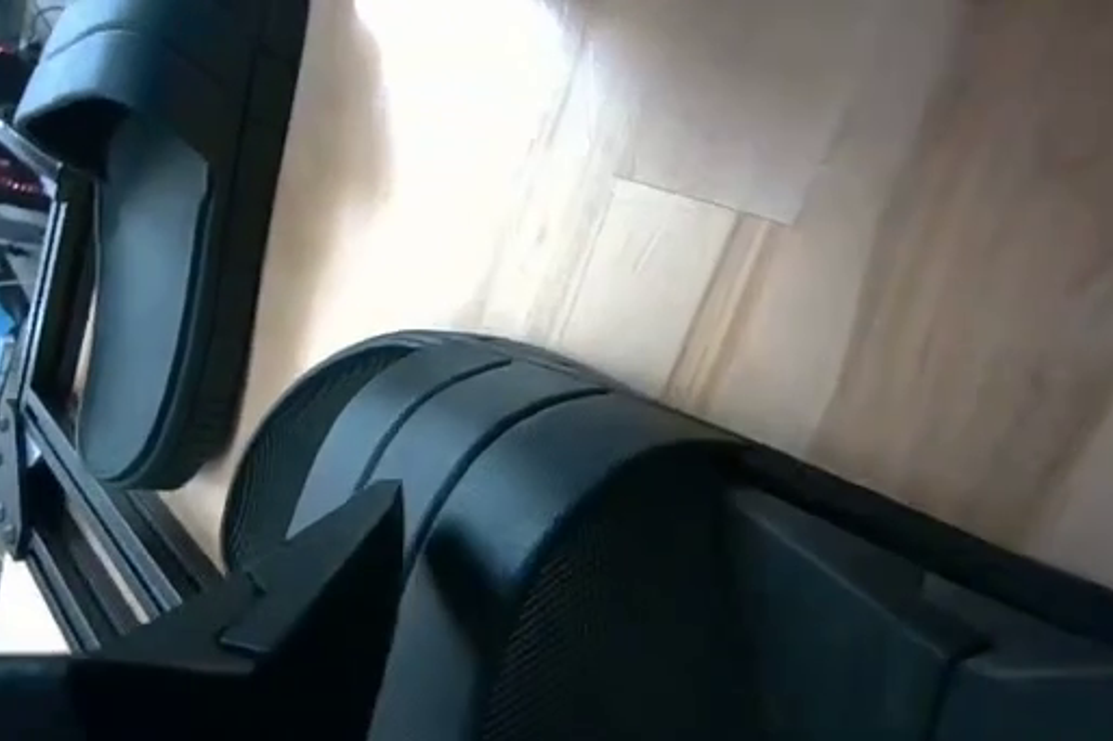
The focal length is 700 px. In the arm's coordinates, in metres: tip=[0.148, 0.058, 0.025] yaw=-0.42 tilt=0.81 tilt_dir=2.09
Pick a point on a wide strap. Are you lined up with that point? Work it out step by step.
Wide strap: pixel (546, 469)
Going straight down, the gripper lands at: (571, 518)
Offset right in the picture ~ 0.002 m
Offset up in the picture ~ 0.008 m
Picture right, in the arm's axes = (cos(yaw), sin(yaw)) = (cos(-0.42), sin(-0.42)) = (0.913, -0.408)
Picture up, in the arm's axes = (-sin(yaw), cos(yaw)) = (0.408, 0.913)
Move = offset right * picture right + offset up * picture up = 0.002 * (0.913, -0.408) + 0.008 * (0.408, 0.913) = (0.005, 0.006) m
Goal = tip + move = (0.148, 0.058) + (0.005, 0.006) = (0.153, 0.064) m
Distance to move = sqrt(0.005**2 + 0.006**2) = 0.008 m
Lined up (within 0.02 m)? 0.008 < 0.02, so yes
